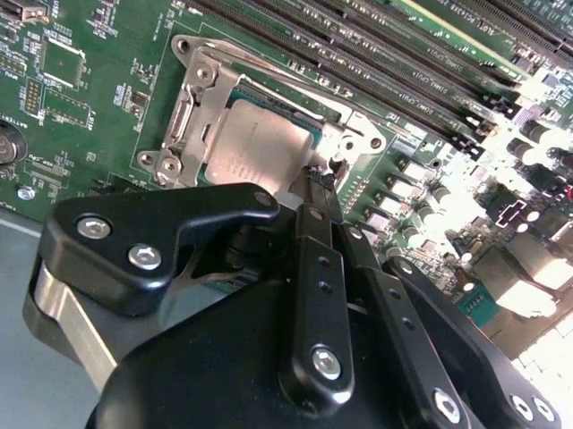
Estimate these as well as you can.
Farther one, pixel (155, 162) or pixel (397, 12)?
A: pixel (397, 12)
B: pixel (155, 162)
=> B: pixel (155, 162)
Estimate the depth separation of pixel (556, 172) relative to pixel (345, 416).
A: 63 millimetres
B: 106 millimetres
=> B: 106 millimetres
Need depth of pixel (67, 105) from the camera.
A: 78 millimetres
B: 160 millimetres
=> B: 160 millimetres
How far off is pixel (225, 59) from whoever took this picture?
A: 146 millimetres
B: 226 millimetres
C: 352 millimetres
D: 94 millimetres
=> A: 146 millimetres
How far is pixel (140, 169) from me, looking through this camera?
A: 105 millimetres
B: 175 millimetres
C: 63 millimetres
=> B: 175 millimetres
Pixel (397, 12) from pixel (155, 162), distance?
A: 124 millimetres
B: 71 millimetres
=> A: 124 millimetres
